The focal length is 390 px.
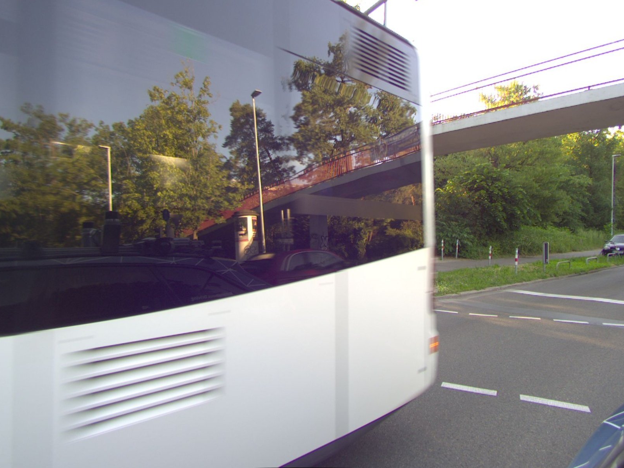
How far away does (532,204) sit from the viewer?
2097cm

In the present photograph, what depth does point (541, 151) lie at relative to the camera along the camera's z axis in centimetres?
2255

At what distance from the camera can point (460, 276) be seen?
485 inches

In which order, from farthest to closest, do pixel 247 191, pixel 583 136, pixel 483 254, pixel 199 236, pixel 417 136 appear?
pixel 583 136 > pixel 483 254 > pixel 417 136 > pixel 247 191 > pixel 199 236

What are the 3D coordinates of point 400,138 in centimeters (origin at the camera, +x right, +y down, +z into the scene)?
(74, -77, 324)

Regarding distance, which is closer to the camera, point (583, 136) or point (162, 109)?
point (162, 109)

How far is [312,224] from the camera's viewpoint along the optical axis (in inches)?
79.5

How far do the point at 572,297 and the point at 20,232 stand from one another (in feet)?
34.8

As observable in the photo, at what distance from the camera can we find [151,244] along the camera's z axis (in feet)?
4.85

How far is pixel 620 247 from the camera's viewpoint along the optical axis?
831 inches

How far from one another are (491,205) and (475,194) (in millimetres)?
1007

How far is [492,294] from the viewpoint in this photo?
9.55 m

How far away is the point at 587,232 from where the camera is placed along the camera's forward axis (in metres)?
32.1

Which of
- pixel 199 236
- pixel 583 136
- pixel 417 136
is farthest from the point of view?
pixel 583 136

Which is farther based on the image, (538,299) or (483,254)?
(483,254)

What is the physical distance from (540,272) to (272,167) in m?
14.2

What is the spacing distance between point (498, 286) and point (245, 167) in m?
10.6

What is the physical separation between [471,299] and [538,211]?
52.7 feet

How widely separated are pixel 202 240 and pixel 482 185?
22333 mm

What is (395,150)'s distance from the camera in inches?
752

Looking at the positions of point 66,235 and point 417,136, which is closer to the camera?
point 66,235

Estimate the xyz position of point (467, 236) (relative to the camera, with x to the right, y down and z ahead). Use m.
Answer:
(7.79, 0.09, 19.64)

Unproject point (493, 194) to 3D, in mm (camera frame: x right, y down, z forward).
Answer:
(9858, -2068, 21214)
